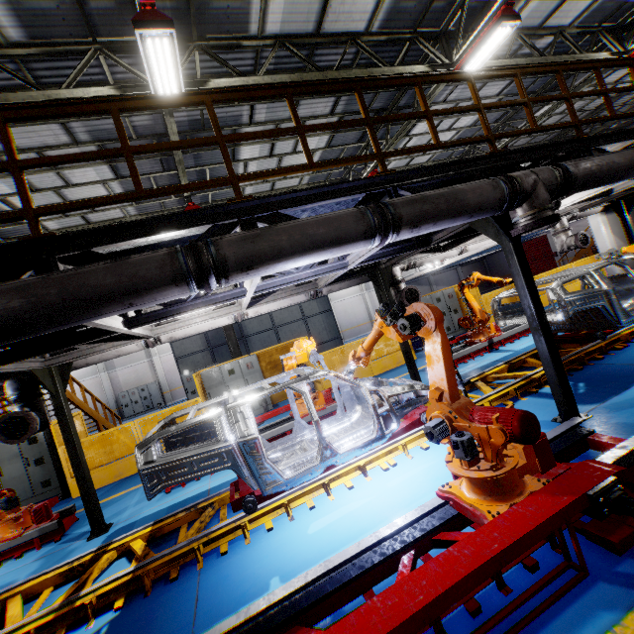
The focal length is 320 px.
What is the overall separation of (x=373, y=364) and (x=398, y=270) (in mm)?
4409

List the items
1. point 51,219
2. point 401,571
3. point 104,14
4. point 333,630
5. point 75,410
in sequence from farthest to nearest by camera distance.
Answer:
point 75,410 > point 51,219 > point 104,14 > point 401,571 > point 333,630

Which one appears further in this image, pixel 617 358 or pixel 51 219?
pixel 51 219

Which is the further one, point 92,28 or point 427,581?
point 92,28

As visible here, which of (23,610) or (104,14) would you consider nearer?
(23,610)

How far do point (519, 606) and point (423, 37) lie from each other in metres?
11.6

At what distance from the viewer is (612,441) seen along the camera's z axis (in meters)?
3.66

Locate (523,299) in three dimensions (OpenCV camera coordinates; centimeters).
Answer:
(315, -26, 483)

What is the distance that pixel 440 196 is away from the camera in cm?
379

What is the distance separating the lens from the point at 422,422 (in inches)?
224

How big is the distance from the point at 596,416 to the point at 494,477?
2.98m

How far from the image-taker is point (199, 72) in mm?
7547

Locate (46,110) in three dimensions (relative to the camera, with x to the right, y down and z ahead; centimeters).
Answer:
(-273, -208, 320)

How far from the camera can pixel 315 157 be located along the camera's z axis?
13219mm

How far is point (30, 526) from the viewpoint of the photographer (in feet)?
21.7

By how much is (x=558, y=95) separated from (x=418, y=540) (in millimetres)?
7082

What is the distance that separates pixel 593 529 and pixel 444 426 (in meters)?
1.41

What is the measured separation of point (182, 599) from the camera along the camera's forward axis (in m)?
3.70

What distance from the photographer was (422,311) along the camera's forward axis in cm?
355

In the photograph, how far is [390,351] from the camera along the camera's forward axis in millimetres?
12352

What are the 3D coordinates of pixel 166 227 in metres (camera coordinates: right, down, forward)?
(-1.63, -0.97, 3.44)

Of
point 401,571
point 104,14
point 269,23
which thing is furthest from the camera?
point 269,23

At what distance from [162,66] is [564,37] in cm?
1255
